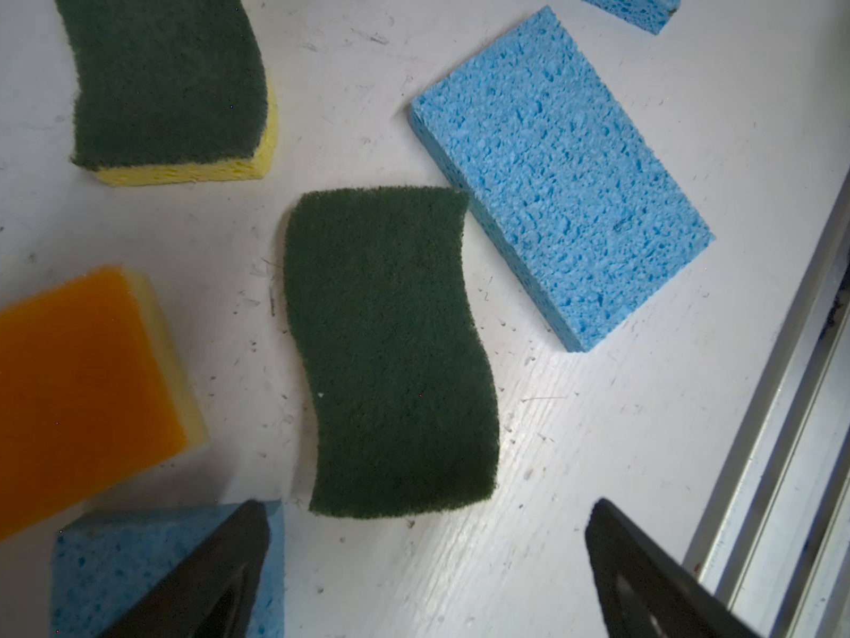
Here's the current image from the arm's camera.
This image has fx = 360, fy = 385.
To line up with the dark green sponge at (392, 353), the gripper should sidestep left.
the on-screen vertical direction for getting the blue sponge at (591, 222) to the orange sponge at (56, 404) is down
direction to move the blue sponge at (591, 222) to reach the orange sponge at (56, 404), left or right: left
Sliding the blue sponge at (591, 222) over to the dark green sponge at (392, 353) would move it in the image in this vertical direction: down.
